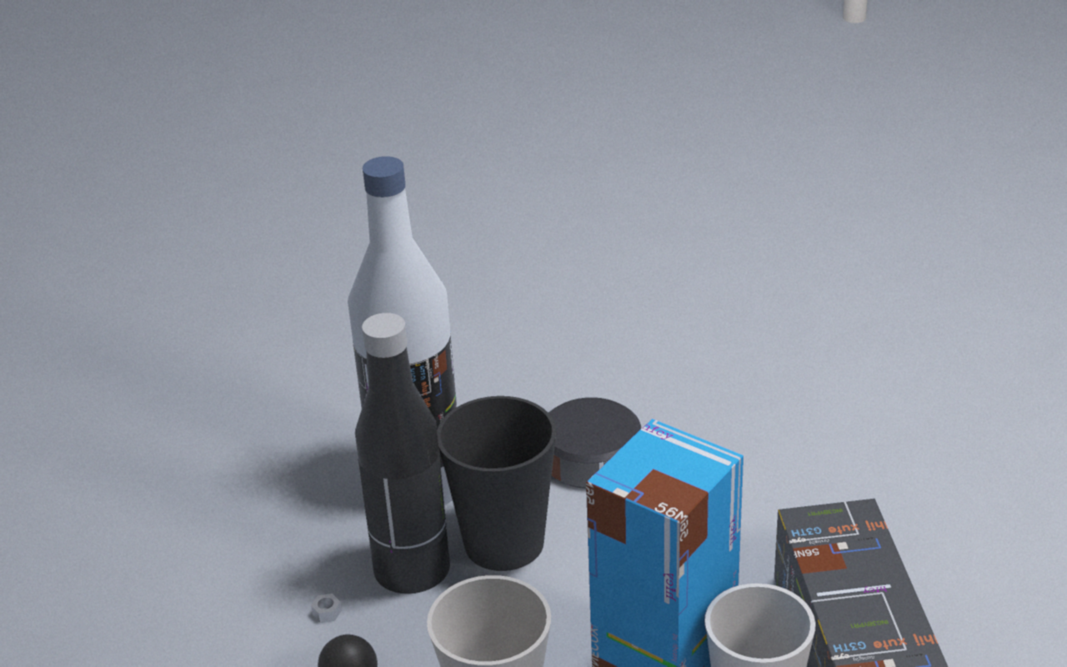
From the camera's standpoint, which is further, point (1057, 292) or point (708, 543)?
point (1057, 292)

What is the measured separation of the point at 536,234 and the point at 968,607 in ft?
2.061

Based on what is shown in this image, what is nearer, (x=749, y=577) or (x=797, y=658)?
(x=797, y=658)

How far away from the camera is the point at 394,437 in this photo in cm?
120.2

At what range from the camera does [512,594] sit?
118.1 cm

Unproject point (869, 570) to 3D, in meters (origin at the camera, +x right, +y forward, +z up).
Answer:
(0.237, 1.185, -0.167)

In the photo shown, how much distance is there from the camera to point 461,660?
3.663 feet

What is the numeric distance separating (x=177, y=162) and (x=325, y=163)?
16.5cm

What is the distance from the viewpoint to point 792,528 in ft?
4.015

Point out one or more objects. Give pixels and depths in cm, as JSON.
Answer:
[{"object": "cup", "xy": [503, 495], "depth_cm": 124.4}, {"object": "bottle", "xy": [399, 467], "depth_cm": 121.3}]

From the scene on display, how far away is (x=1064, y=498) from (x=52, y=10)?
1.461 m

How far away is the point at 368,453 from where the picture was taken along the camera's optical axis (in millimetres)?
1213

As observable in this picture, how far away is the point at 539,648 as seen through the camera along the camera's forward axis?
44.50 inches

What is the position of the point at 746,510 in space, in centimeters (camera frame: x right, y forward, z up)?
(17.1, 134.7, -14.2)

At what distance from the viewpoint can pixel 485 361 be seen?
1.525 m

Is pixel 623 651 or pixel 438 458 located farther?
pixel 438 458

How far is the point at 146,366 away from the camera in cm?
154.2

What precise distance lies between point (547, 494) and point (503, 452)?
61 mm
